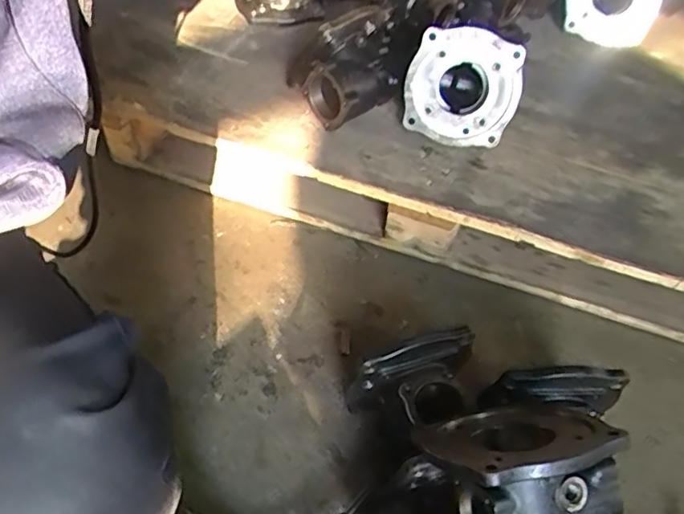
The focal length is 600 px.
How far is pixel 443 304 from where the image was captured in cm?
87.9

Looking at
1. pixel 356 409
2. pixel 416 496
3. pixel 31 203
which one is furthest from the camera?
pixel 356 409

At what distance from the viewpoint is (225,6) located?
3.602 ft

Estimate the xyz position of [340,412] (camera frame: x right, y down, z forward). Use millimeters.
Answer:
(-1, 192, 742)

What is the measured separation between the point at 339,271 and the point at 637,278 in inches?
15.89

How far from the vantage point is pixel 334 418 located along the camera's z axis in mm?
740

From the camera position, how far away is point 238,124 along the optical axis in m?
0.845

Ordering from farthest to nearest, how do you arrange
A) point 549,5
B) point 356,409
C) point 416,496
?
point 549,5
point 356,409
point 416,496

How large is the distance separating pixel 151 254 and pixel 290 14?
511mm

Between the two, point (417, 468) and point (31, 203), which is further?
point (417, 468)

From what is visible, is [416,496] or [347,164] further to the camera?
[347,164]

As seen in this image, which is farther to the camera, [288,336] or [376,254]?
[376,254]

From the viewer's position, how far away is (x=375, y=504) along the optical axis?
67.9 centimetres

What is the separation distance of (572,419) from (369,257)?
43.6 centimetres

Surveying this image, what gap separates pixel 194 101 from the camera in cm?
87.8

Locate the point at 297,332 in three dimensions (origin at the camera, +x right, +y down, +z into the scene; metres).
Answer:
(-0.061, 0.103, 0.821)

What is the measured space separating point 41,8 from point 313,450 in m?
0.591

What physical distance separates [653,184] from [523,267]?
216mm

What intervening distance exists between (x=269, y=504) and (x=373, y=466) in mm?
127

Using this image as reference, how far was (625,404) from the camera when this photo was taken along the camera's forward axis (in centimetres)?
75.8

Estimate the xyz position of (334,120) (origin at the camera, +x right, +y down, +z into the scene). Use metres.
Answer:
(-0.011, -0.192, 0.846)

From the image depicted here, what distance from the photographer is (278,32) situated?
1050 millimetres

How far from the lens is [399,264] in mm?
911
